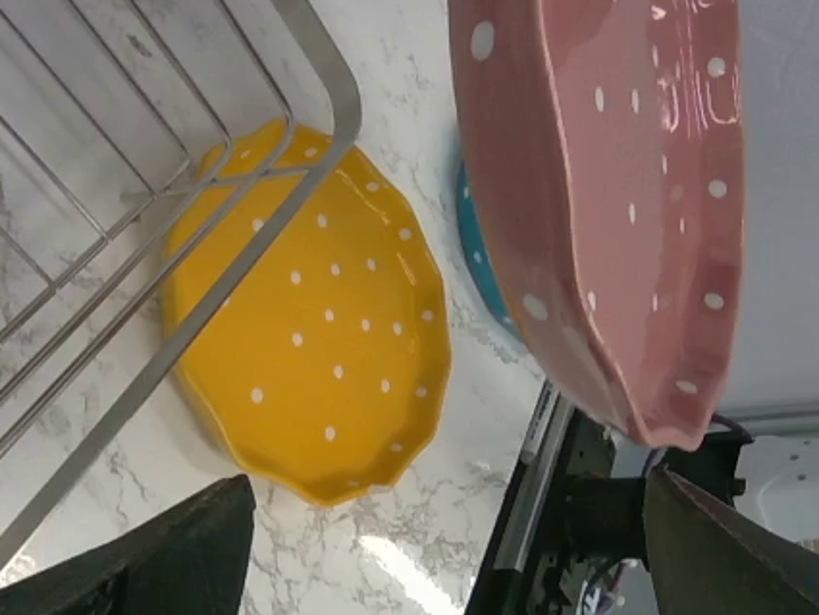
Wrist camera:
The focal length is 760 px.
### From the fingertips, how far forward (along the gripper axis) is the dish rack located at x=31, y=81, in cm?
20.4

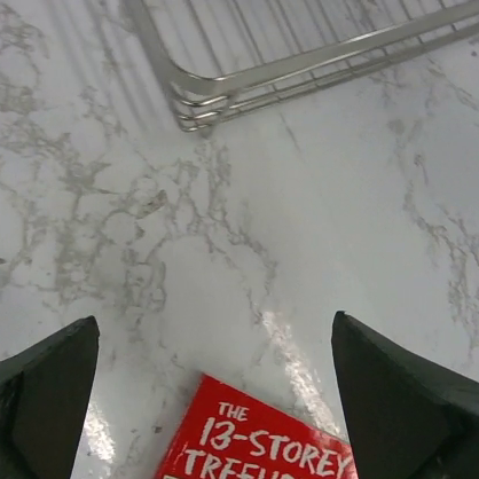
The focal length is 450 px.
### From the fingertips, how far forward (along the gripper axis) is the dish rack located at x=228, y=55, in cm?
24.9

